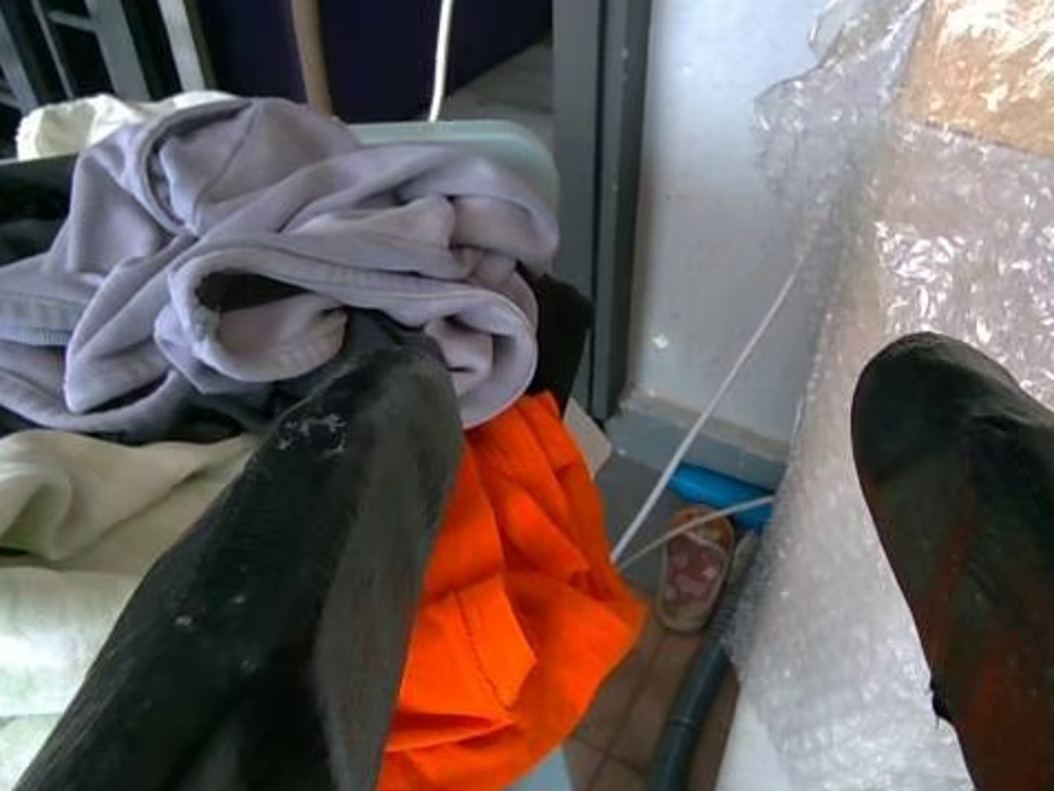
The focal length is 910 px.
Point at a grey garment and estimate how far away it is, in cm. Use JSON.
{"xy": [208, 199], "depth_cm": 35.2}
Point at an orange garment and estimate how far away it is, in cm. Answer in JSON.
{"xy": [529, 613], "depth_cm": 33.3}
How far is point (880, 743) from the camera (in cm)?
37.0
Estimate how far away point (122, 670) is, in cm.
5.9
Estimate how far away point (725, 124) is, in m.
0.92
